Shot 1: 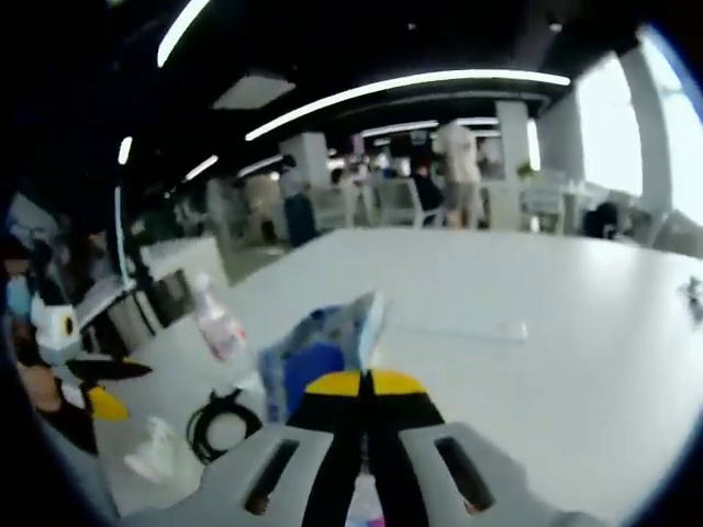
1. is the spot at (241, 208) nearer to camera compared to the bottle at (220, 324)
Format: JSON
{"estimate": false}
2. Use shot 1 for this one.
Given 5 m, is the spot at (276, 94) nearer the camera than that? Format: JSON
{"estimate": true}
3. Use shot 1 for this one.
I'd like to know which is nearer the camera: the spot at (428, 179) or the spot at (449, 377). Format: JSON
{"estimate": "spot at (449, 377)"}
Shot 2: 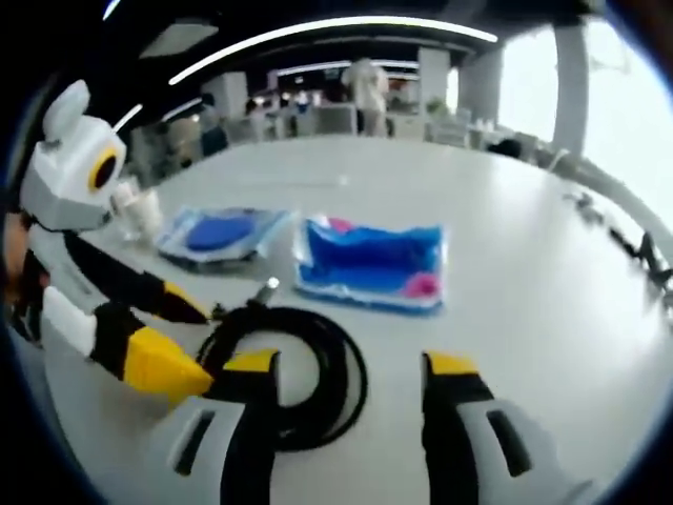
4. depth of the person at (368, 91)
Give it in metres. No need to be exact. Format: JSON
{"estimate_m": 1.9}
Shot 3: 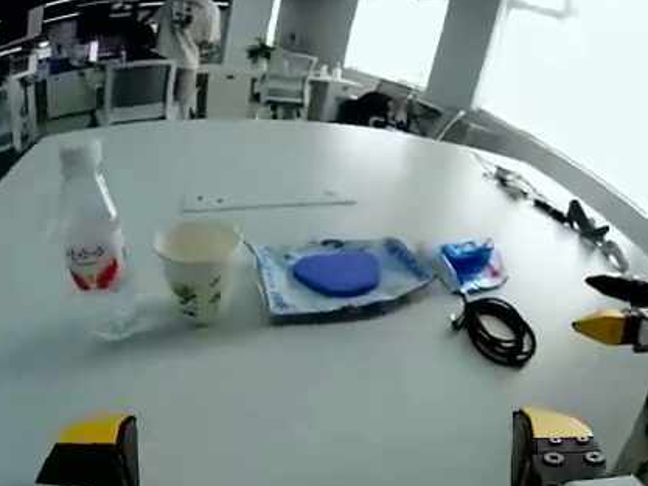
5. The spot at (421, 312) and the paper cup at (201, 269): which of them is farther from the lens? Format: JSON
{"estimate": "spot at (421, 312)"}
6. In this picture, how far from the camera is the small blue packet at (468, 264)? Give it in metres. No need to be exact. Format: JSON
{"estimate_m": 0.5}
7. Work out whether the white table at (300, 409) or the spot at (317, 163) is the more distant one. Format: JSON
{"estimate": "spot at (317, 163)"}
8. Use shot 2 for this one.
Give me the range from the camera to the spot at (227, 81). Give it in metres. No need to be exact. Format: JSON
{"estimate_m": 3.3}
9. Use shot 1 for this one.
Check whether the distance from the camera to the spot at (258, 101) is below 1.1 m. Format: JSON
{"estimate": false}
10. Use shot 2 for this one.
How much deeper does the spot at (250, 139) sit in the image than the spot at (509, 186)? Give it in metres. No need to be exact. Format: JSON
{"estimate_m": 1.9}
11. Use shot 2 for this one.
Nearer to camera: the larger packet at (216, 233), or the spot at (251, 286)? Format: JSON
{"estimate": "spot at (251, 286)"}
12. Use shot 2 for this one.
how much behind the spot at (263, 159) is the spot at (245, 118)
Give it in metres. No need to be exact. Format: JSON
{"estimate_m": 1.6}
